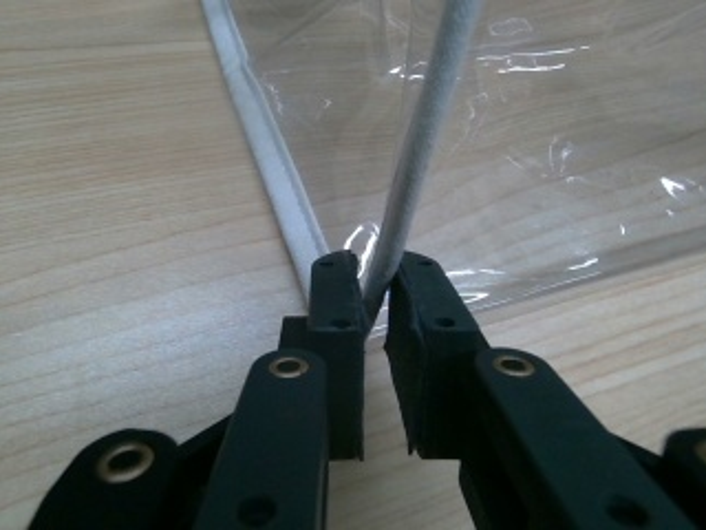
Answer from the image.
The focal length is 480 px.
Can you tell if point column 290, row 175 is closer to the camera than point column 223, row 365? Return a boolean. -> false
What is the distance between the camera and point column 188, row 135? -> 0.212 metres
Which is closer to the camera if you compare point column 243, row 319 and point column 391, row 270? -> point column 391, row 270
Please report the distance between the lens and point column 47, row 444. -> 0.140 metres
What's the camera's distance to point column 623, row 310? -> 0.220 metres
